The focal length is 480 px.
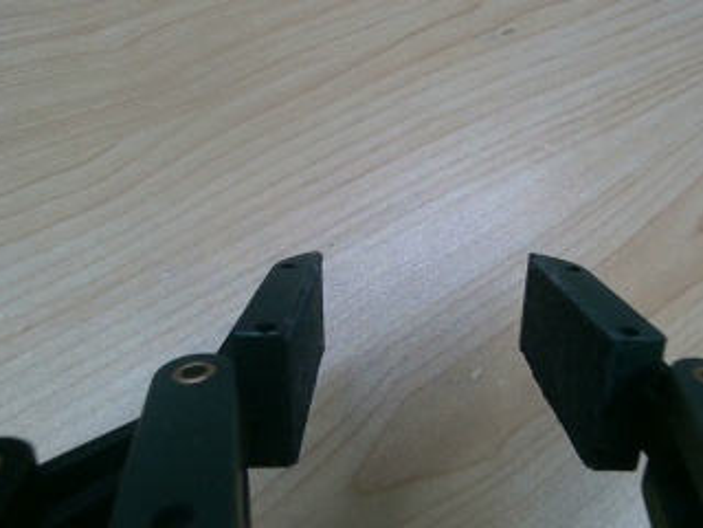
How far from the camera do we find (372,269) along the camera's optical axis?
0.135 meters

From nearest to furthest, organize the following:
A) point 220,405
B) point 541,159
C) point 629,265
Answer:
1. point 220,405
2. point 629,265
3. point 541,159

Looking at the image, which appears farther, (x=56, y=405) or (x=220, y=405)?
(x=56, y=405)

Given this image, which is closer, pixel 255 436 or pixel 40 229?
pixel 255 436

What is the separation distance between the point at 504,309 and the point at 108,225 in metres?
0.116

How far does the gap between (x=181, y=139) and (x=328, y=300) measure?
3.04 inches

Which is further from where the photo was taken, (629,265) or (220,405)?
(629,265)

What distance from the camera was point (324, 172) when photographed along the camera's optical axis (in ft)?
0.501

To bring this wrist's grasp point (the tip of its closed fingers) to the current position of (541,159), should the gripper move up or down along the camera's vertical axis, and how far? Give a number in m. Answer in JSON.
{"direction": "up", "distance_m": 0.041}

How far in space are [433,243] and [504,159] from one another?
42mm

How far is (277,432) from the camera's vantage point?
7.4 centimetres

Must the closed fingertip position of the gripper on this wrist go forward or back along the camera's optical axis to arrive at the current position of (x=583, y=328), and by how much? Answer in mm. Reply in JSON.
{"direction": "back", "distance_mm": 39}

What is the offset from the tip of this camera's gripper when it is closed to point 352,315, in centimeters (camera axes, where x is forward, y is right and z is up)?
(1.6, -1.6, -0.7)

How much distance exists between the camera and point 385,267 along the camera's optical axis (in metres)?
0.135

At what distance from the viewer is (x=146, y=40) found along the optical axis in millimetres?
186

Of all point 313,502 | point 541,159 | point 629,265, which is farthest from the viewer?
point 541,159

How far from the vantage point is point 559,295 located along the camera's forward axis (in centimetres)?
8.1

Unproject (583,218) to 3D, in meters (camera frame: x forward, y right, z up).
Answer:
(0.144, 0.072, 0.014)

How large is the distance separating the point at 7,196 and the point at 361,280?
0.110 metres

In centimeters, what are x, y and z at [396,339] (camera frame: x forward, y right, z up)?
(12.4, 1.2, -2.0)

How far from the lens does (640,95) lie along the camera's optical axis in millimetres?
172

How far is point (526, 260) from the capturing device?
0.136 m

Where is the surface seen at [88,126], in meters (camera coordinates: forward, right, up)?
(0.162, -0.087, 0.046)

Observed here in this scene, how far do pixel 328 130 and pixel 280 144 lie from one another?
0.017m

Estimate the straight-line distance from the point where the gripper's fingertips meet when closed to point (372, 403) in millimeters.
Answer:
30

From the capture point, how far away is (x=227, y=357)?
0.070 metres

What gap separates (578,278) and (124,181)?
13.3 centimetres
